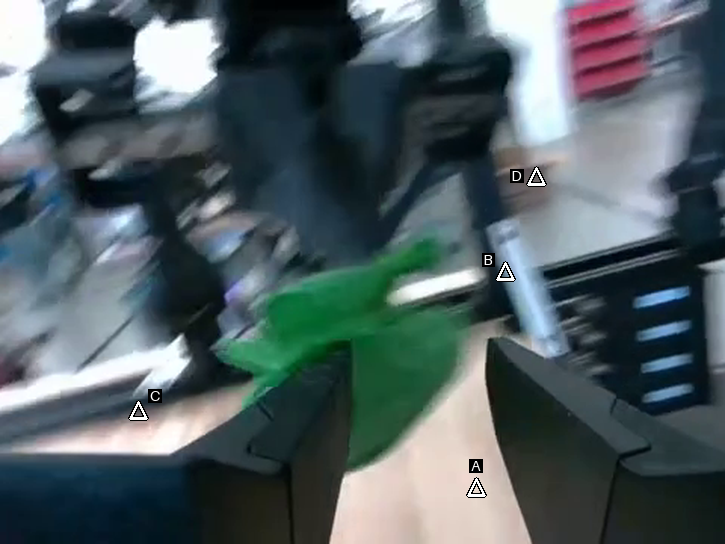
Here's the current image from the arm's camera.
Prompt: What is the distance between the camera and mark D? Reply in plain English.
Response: The estimated depth of mark D from the camera is 378.9cm.

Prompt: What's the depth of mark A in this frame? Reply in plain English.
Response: From the lens, mark A is about 33.9cm away.

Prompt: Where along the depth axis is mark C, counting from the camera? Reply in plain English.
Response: In camera coordinates, mark C has a depth of 58.6cm.

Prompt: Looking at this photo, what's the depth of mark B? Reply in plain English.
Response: Mark B is at a depth of 51.4cm.

